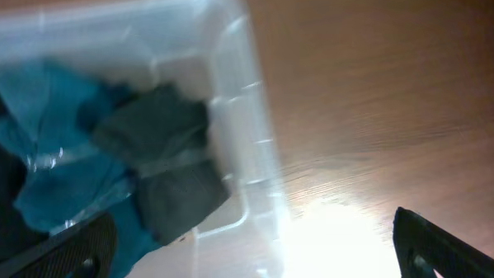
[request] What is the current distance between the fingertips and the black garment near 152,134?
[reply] 7.8 inches
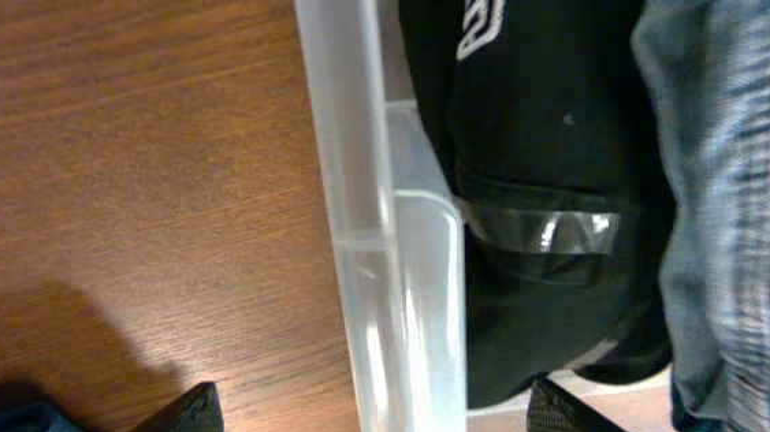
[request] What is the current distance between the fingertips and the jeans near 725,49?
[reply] 4.5 inches
